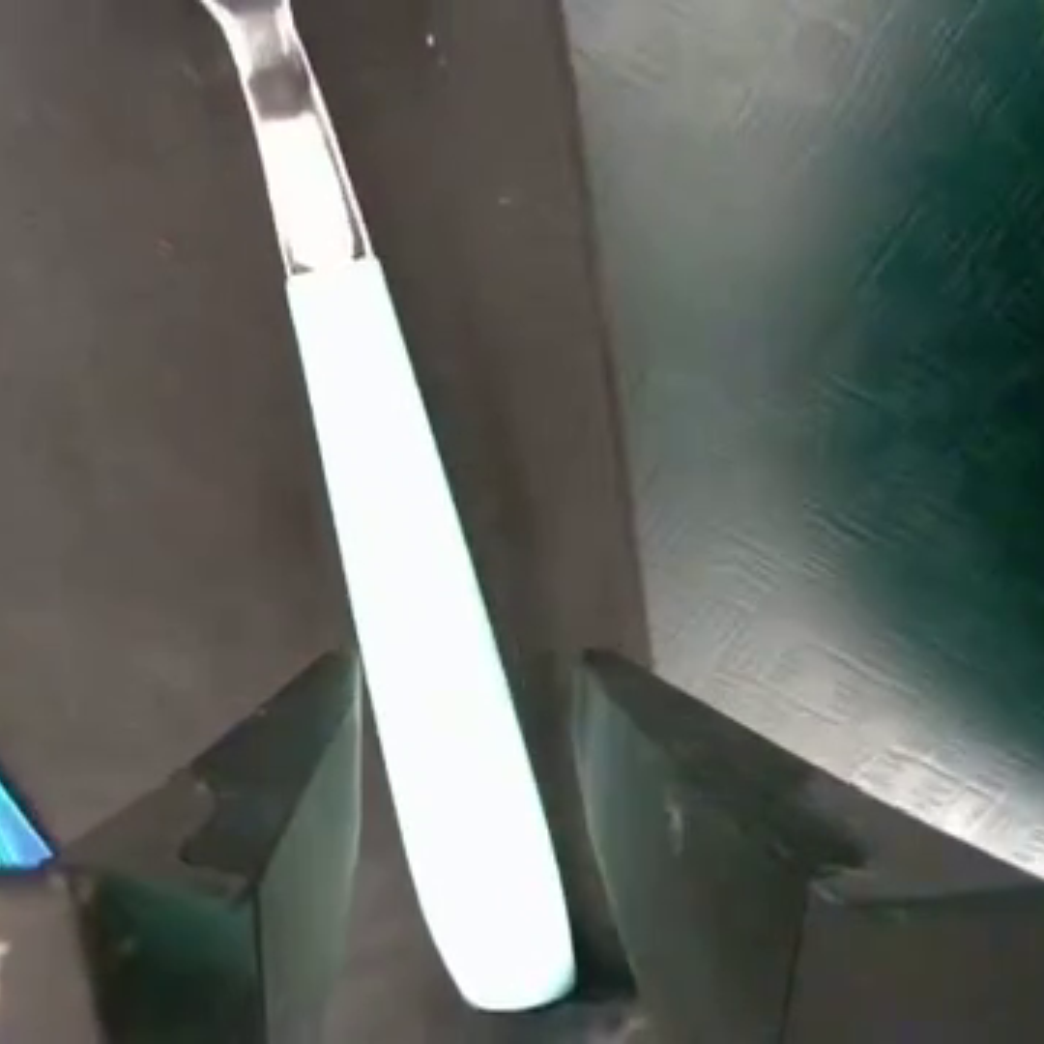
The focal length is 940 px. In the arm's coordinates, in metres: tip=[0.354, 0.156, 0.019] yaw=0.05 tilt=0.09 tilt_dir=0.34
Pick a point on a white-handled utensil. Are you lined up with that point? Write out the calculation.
White-handled utensil: pixel (401, 584)
Spot straight below the gripper: (462, 648)
Gap right in the image ≈ -0.008 m
Gap up in the image ≈ 0.009 m
Image right, in the arm's axes = (cos(yaw), sin(yaw)) = (cos(0.05), sin(0.05)) = (0.999, 0.050)
Image up, in the arm's axes = (-sin(yaw), cos(yaw)) = (-0.050, 0.999)
Move = gap right × image right + gap up × image up = -0.008 × (0.999, 0.050) + 0.009 × (-0.050, 0.999) = (-0.008, 0.009) m
Goal = tip + move = (0.354, 0.156) + (-0.008, 0.009) = (0.346, 0.165) m
Length of the move = √((-0.008)² + 0.009²) = 0.012 m
Lined up (within 0.02 m)? 0.012 < 0.02, so yes
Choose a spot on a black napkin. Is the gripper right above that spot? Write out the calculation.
Black napkin: pixel (42, 436)
Spot straight below the gripper: (462, 648)
Gap right in the image ≈ -0.053 m
Gap up in the image ≈ 0.028 m
Image right, in the arm's axes = (cos(yaw), sin(yaw)) = (cos(0.05), sin(0.05)) = (0.999, 0.050)
Image up, in the arm's axes = (-sin(yaw), cos(yaw)) = (-0.050, 0.999)
Move = gap right × image right + gap up × image up = -0.053 × (0.999, 0.050) + 0.028 × (-0.050, 0.999) = (-0.054, 0.025) m
Goal = tip + move = (0.354, 0.156) + (-0.054, 0.025) = (0.300, 0.181) m
Length of the move = √((-0.054)² + 0.025²) = 0.060 m
Lined up (within 0.02 m)? 0.060 ≥ 0.02, so no
